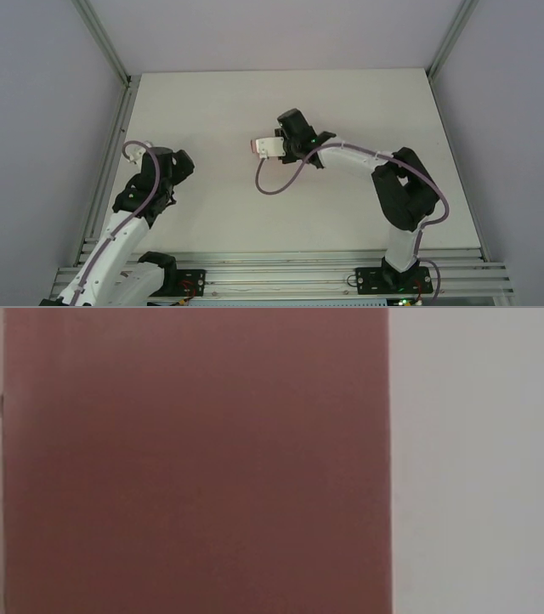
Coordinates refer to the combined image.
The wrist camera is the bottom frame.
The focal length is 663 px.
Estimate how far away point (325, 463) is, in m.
0.066
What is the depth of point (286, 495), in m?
0.065
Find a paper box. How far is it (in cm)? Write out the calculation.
Pixel: (197, 370)
Edges: (3, 406), (388, 402)
Apparent size = sqrt((388 - 3)**2 + (406 - 402)**2) = 385 px
True size ~ 3.8 cm
Distance from the camera = focal length * true size / apparent size = 663 * 3.8 / 385 = 6.5 cm
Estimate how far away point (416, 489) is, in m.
0.274
